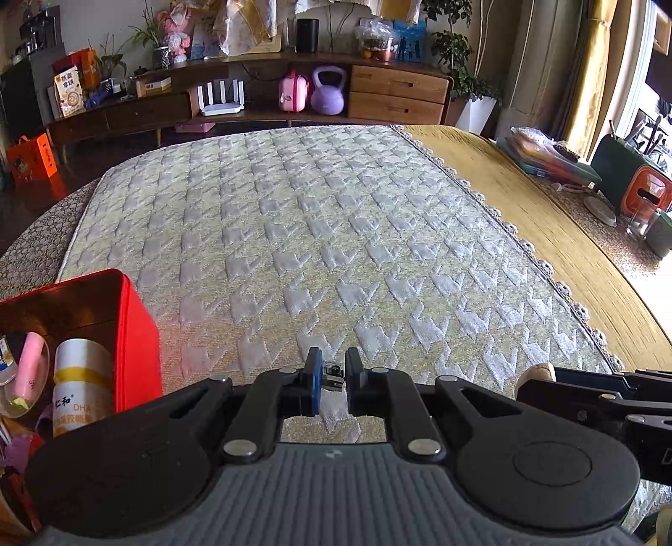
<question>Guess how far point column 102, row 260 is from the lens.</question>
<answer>About 264 mm</answer>
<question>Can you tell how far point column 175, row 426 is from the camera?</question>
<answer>About 62 mm</answer>
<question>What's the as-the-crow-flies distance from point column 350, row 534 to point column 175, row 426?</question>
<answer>About 47 mm</answer>
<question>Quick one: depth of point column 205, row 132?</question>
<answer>About 1650 mm</answer>
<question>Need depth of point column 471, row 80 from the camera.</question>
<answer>About 1274 mm</answer>
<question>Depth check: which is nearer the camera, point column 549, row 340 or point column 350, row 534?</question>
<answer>Point column 350, row 534</answer>
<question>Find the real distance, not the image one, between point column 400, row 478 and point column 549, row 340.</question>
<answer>About 256 mm</answer>
